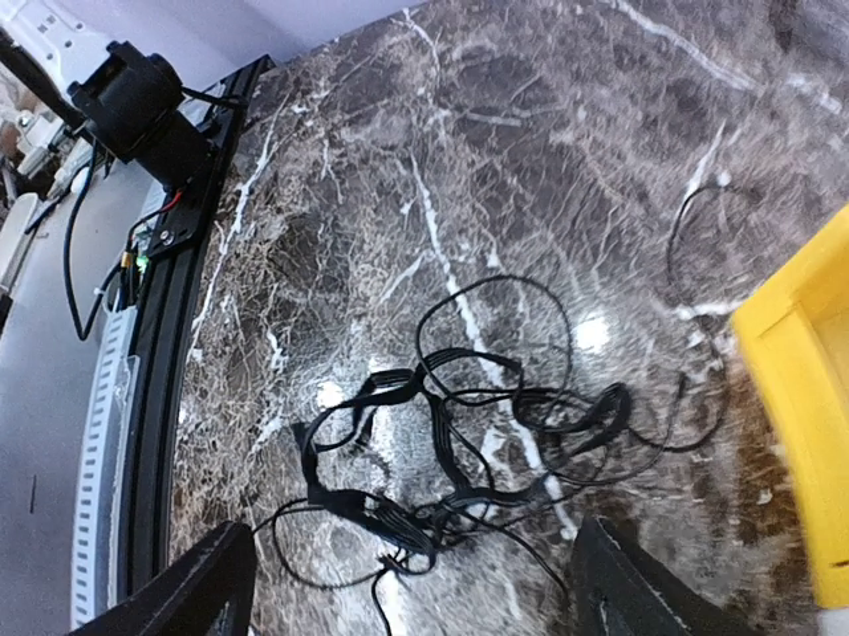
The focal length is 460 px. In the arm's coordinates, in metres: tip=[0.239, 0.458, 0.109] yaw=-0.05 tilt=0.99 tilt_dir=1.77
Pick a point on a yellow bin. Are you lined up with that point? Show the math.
Yellow bin: at (791, 327)
Where the gripper would land if it went straight down: (493, 545)
Gap right in the image ≈ 0.124 m
Gap up in the image ≈ 0.056 m
Image right, in the arm's axes = (cos(yaw), sin(yaw)) = (cos(-0.05), sin(-0.05)) = (0.999, -0.050)
Image up, in the arm's axes = (-sin(yaw), cos(yaw)) = (0.050, 0.999)
Move = gap right × image right + gap up × image up = 0.124 × (0.999, -0.050) + 0.056 × (0.050, 0.999) = (0.127, 0.050) m
New position = tip + move = (0.239, 0.458) + (0.127, 0.050) = (0.366, 0.508) m
Length of the move = √(0.127² + 0.050²) = 0.136 m
Lined up (within 0.02 m)? 0.136 ≥ 0.02, so no
